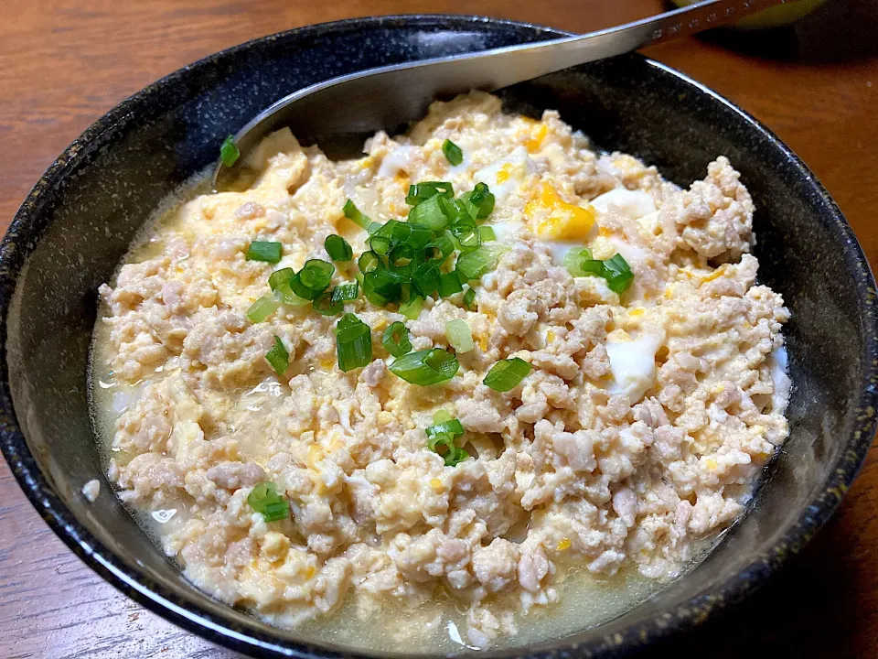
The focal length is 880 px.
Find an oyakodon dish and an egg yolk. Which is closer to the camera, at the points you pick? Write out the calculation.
Oyakodon dish: at (439, 373), depth ≈ 16.2 cm
Egg yolk: at (559, 216), depth ≈ 18.3 cm
Depths: 16.2 < 18.3
Closer: oyakodon dish
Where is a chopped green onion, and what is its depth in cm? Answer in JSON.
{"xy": [426, 366], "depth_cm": 16.1}
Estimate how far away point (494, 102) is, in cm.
21.1
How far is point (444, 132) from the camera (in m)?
0.208
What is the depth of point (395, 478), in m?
0.152
